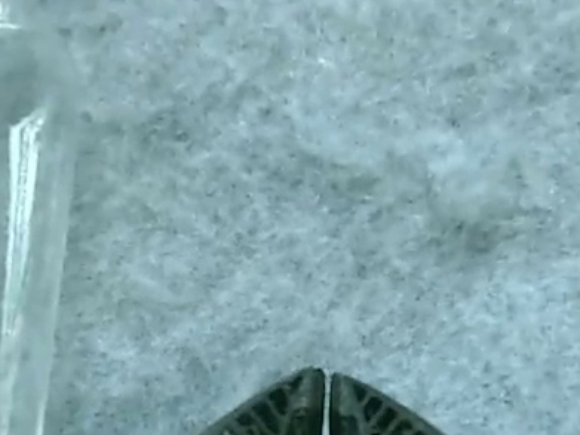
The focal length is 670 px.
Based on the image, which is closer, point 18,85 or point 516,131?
point 516,131

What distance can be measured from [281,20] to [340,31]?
0.015 metres

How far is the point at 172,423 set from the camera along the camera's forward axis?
14.5cm

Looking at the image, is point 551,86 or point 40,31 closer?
point 551,86

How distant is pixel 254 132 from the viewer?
0.525 feet

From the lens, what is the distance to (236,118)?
0.162 meters

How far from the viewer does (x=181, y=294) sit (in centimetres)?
15.3

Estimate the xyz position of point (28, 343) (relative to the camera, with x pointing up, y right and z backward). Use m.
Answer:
(-0.028, -0.057, -0.155)

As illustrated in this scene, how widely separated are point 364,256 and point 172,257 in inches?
1.71

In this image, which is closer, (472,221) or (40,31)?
(472,221)

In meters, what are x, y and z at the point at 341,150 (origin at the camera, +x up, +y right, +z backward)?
(0.015, 0.012, -0.155)

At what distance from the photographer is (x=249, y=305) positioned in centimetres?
14.9

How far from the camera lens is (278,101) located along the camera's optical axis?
16.1 centimetres

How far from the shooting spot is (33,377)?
153mm

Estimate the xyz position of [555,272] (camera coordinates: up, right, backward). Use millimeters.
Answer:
(-12, 57, -139)

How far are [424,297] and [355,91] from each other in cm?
5.1

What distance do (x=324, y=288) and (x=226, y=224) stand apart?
2.7 centimetres

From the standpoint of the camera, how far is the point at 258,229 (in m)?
0.154

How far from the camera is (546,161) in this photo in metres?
0.146

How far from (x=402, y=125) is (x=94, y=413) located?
9.3 centimetres

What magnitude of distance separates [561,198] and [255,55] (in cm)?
7.9
